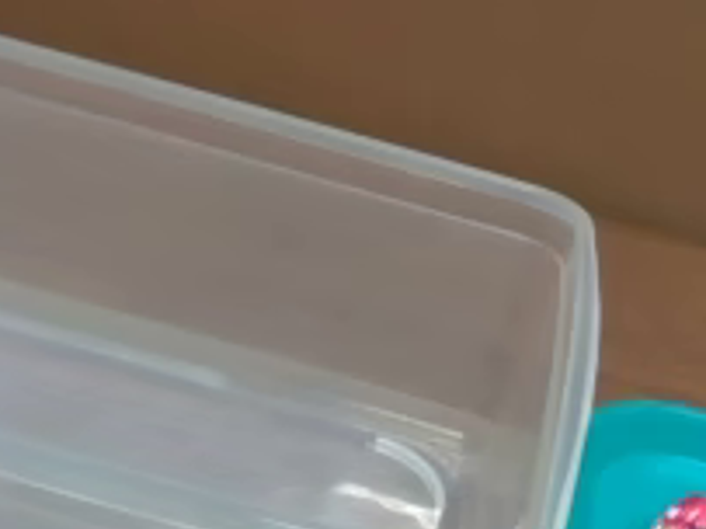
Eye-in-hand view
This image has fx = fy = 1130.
> Depth of the spot at <39, 419> from the viewer? [centimeters]
From the lens, the spot at <39, 419> is about 38 centimeters away.
> Distance from camera: which is greater, the spot at <290, 485> or the spot at <704, 172>?
Of the spot at <290, 485> and the spot at <704, 172>, the more remote from the camera is the spot at <704, 172>.
> How far is the spot at <429, 360> from me, looking through this camera? [centimeters]
The spot at <429, 360> lies at roughly 39 centimeters from the camera.
